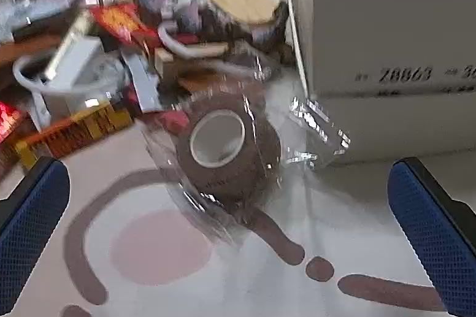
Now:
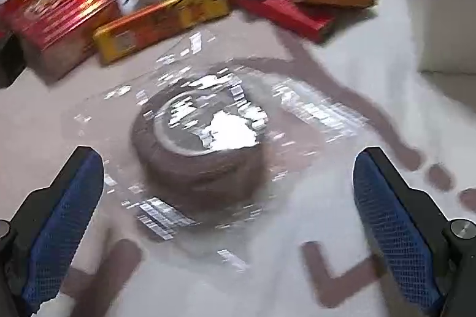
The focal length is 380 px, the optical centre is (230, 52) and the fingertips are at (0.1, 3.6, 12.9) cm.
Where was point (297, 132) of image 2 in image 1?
[190, 238]
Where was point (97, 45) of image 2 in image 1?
[18, 159]
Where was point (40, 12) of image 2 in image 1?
out of view
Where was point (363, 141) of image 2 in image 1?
[249, 242]
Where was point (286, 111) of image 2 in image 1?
[181, 219]
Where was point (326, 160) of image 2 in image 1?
[216, 261]
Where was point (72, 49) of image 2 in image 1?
out of view
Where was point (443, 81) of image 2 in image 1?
[332, 174]
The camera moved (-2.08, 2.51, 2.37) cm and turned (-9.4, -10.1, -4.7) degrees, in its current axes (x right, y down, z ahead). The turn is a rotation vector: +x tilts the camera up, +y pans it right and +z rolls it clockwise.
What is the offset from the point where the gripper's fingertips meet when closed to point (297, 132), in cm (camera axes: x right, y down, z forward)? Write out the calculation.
Same point in image 1: (190, 238)
Lens distortion: too large to triangulate
Depth ≈ 14.6 cm
Right of the camera = (x − centre x) × depth / focal length = (297 − 230) × 14.6 / 380 = 2.6 cm
Down from the camera = (y − centre y) × depth / focal length = (132 − 52) × 14.6 / 380 = 3.1 cm
Offset = (right, down, depth) − fingertips = (2.6, 3.1, 14.6) − (0.1, 3.6, 12.9) = (2.5, -0.5, 1.7) cm
Between the fingers? no
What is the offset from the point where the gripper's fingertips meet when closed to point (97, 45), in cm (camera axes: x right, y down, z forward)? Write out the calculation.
Same point in image 1: (18, 159)
Lens distortion: too large to triangulate
Depth ≈ 20.6 cm
Right of the camera ≈ -7.5 cm
Down from the camera ≈ -0.4 cm
Offset = (right, down, depth) − fingertips = (-7.5, -0.4, 20.6) − (0.1, 3.6, 12.9) = (-7.6, -4.0, 7.7) cm
Between the fingers? no
